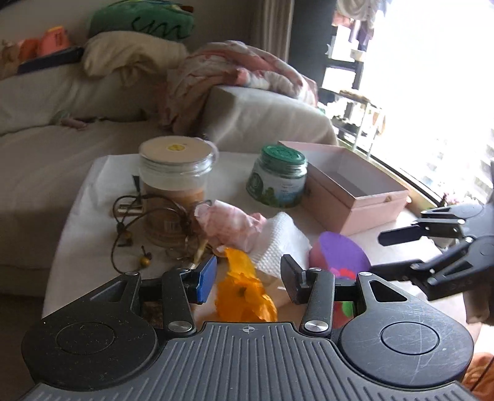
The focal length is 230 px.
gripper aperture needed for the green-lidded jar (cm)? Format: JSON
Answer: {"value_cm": 7.6}
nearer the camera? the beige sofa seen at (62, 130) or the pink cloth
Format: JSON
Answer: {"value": "pink cloth"}
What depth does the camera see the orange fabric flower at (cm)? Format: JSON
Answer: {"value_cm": 14.4}
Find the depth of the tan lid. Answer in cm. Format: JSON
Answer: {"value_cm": 21.0}
